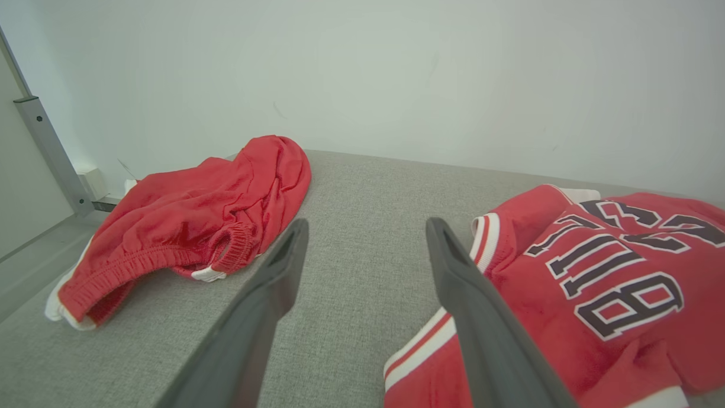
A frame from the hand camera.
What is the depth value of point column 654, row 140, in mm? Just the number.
535
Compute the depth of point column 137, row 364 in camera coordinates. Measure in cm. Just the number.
17.5
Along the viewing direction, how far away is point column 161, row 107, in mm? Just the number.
667
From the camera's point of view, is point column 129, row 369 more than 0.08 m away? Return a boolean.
True
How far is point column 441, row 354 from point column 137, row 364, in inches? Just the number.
7.6
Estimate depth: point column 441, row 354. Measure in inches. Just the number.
5.7
